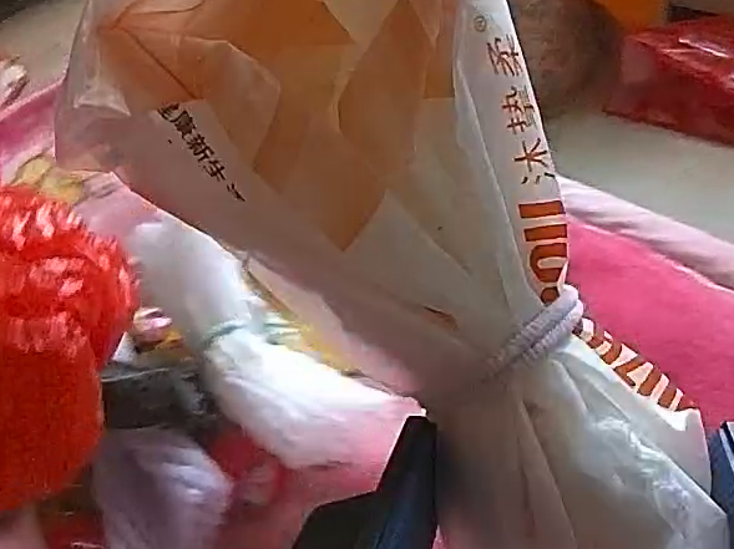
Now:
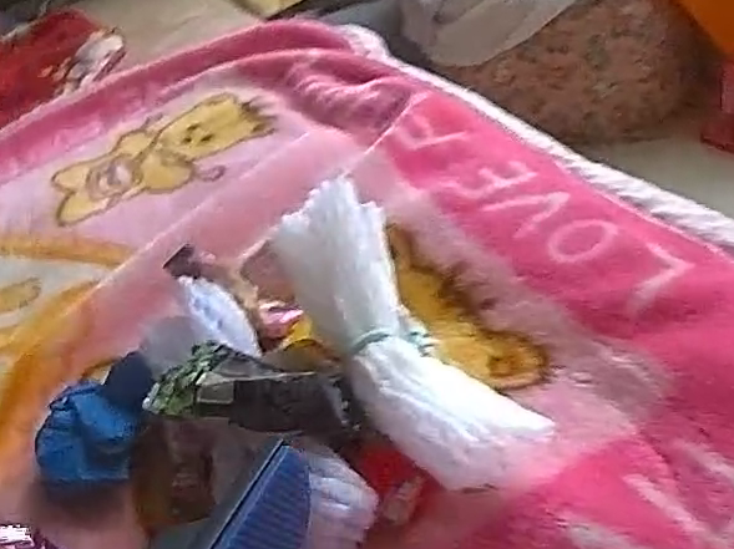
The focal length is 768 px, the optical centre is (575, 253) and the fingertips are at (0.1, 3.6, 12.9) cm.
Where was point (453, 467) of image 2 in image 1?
[289, 446]
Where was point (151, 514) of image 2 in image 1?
[47, 517]
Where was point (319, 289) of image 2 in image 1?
[172, 291]
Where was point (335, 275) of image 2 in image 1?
[185, 276]
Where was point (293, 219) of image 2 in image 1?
[148, 228]
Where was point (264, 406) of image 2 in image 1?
[127, 405]
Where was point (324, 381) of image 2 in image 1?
[177, 376]
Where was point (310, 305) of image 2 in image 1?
[168, 307]
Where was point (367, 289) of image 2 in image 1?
[215, 286]
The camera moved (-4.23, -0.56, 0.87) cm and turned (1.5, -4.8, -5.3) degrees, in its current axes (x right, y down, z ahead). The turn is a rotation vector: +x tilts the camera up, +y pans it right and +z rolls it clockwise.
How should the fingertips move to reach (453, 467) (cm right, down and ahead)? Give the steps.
Match in image 1: (289, 446)
Lens distortion: too large to triangulate
Depth ≈ 24.6 cm
Right of the camera ≈ -4.0 cm
Down from the camera ≈ 7.1 cm
From the fingertips = (right, down, depth) - fingertips = (-4.0, 7.1, 24.6) - (0.1, 3.6, 12.9) = (-4.1, 3.5, 11.7) cm
Would closing now pinch that exact spot? no
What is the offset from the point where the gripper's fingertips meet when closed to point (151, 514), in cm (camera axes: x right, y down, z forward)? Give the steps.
Match in image 1: (47, 517)
Lens distortion: too large to triangulate
Depth ≈ 26.5 cm
Right of the camera ≈ -17.3 cm
Down from the camera ≈ 10.7 cm
From the fingertips = (right, down, depth) - fingertips = (-17.3, 10.7, 26.5) - (0.1, 3.6, 12.9) = (-17.4, 7.1, 13.6) cm
Would closing now pinch that exact spot? no
